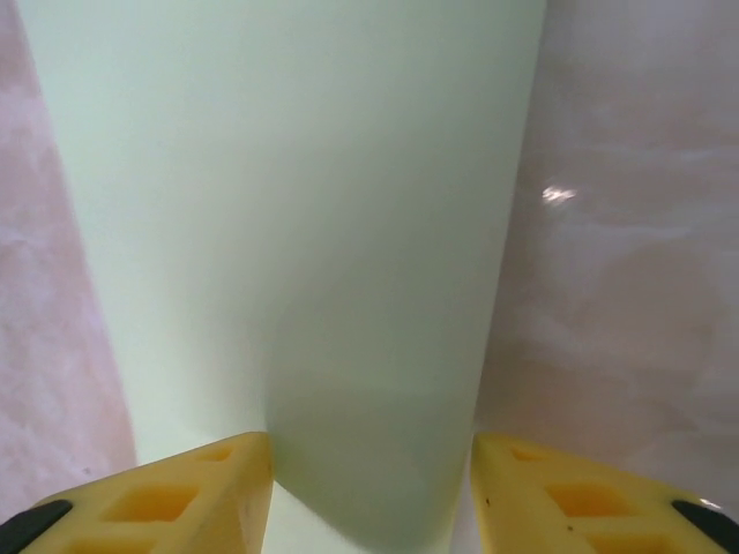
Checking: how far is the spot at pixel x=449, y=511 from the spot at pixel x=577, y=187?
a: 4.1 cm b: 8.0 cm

b

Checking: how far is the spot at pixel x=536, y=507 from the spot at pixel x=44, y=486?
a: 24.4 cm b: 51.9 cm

a

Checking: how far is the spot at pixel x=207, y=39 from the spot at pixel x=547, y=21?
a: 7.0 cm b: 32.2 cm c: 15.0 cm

a

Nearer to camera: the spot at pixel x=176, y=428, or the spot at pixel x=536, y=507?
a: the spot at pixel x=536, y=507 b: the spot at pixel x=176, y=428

a

